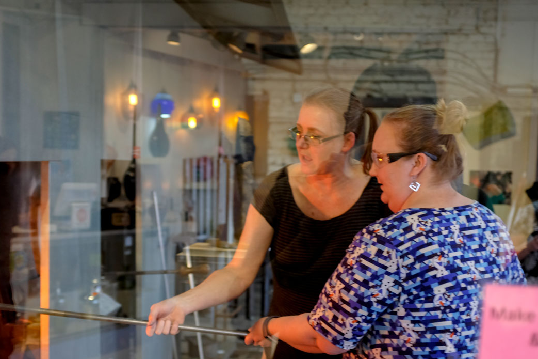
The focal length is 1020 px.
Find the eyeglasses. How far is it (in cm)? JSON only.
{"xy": [396, 157], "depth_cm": 270.6}
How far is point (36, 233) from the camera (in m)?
4.164
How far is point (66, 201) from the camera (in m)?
4.226
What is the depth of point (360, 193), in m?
3.081
